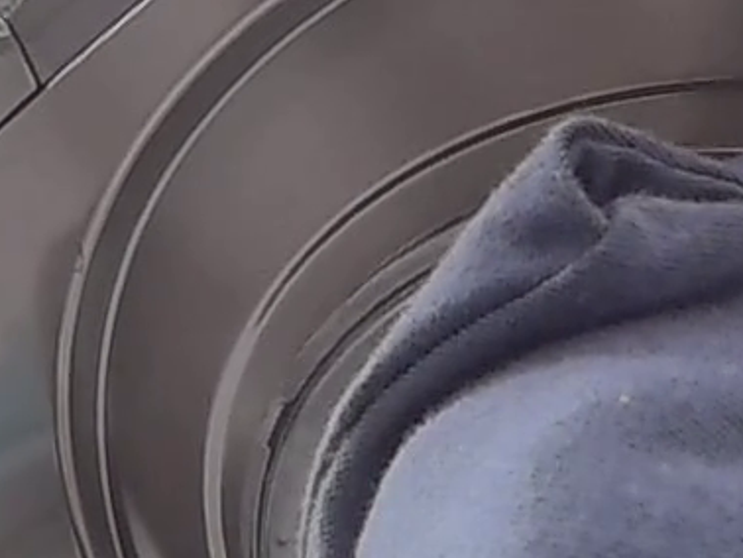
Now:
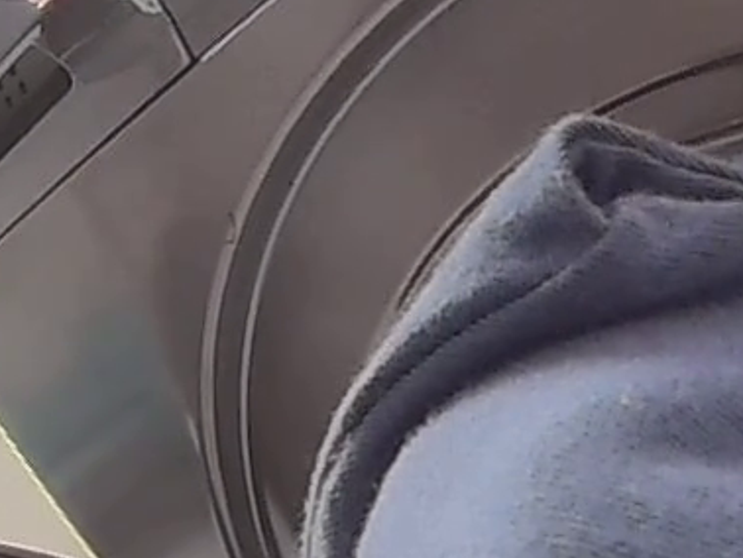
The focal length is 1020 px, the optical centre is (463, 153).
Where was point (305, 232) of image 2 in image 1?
[154, 265]
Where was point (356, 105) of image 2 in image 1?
[199, 139]
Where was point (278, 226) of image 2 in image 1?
[128, 258]
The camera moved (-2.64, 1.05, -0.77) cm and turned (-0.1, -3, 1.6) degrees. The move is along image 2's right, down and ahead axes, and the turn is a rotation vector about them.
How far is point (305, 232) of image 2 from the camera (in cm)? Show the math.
Same point in image 1: (154, 265)
Lens distortion: too large to triangulate
Estimated depth ≈ 29.6 cm
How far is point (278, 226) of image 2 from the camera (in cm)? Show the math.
Same point in image 1: (128, 258)
Lens distortion: too large to triangulate
Estimated depth ≈ 29.9 cm
